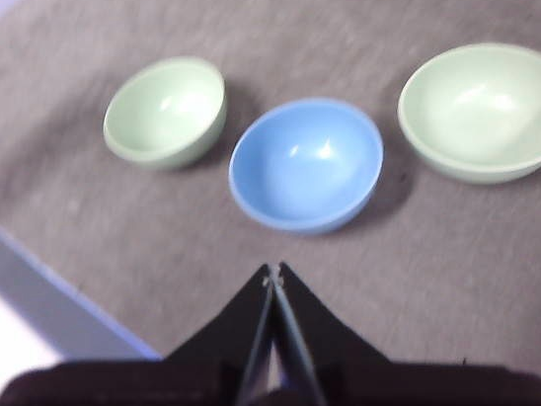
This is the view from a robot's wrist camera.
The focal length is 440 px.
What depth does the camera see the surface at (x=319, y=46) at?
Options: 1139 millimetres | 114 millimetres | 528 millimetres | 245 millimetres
528 millimetres
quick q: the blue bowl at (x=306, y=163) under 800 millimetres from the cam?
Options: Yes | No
Yes
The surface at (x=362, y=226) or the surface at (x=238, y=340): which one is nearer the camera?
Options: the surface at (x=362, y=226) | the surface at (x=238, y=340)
the surface at (x=238, y=340)
